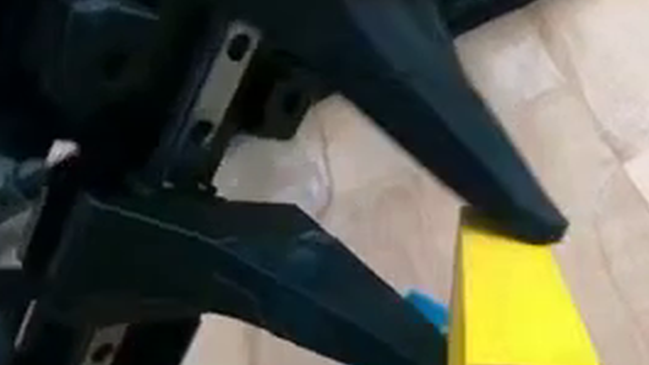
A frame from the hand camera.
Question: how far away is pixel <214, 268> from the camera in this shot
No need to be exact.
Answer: 16 cm.

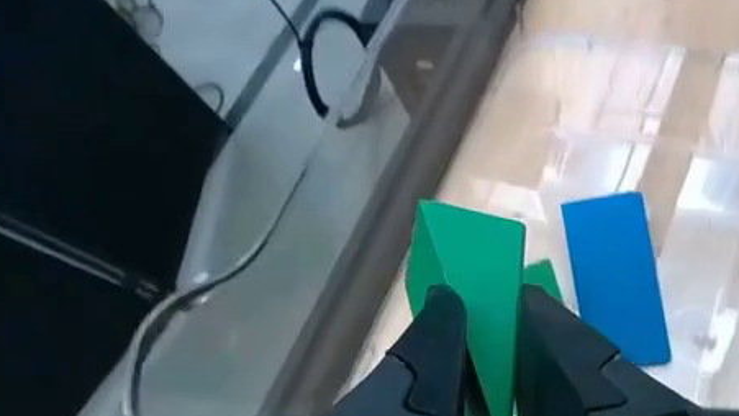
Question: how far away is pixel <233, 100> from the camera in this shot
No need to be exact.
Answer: 168 cm.

